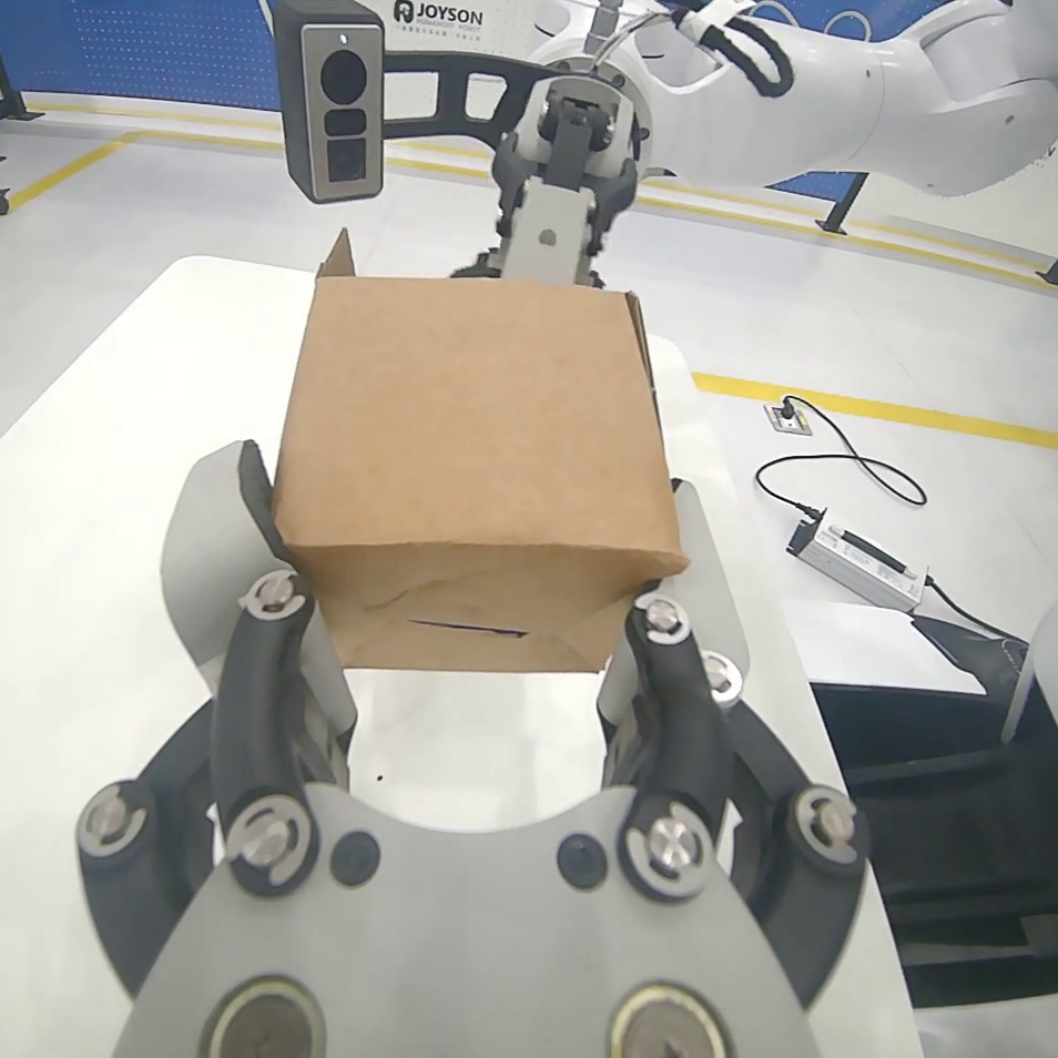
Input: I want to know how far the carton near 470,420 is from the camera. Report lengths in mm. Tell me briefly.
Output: Estimated at 110 millimeters.
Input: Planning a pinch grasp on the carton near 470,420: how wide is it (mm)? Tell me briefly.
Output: 77 millimeters, roughly.
